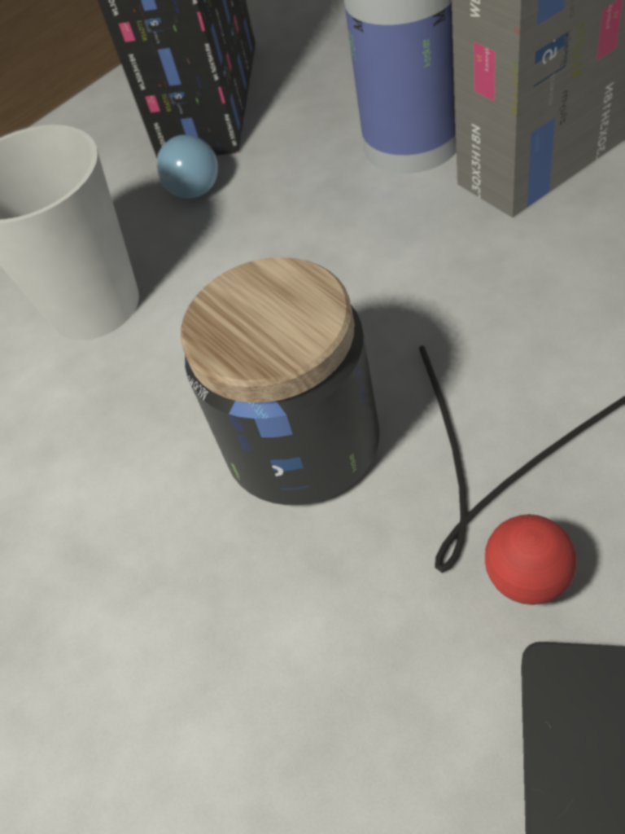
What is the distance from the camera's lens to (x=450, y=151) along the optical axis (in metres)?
0.566

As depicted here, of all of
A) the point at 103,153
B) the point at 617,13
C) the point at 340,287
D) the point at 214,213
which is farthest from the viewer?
the point at 103,153

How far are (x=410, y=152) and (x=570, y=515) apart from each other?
0.927ft

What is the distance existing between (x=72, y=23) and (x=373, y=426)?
2357mm

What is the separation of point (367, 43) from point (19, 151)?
22.0cm

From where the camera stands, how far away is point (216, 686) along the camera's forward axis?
37.5 centimetres

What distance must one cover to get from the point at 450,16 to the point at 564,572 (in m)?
0.341

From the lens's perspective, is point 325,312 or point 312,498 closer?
point 325,312

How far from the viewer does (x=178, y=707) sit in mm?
372

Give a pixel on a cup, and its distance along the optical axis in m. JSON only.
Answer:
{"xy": [65, 234], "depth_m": 0.449}

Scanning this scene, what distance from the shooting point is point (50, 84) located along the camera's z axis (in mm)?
2168

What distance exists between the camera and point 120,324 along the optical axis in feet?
1.721

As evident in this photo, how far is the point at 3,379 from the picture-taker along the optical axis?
0.514 meters

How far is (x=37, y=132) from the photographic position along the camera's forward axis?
0.481m

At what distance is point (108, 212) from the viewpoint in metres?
0.473

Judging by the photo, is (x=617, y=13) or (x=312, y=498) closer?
(x=312, y=498)

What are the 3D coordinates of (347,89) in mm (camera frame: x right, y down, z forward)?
(27, -256, 641)

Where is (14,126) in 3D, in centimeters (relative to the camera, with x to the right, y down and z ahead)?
(-75.4, -73.4, 207.2)
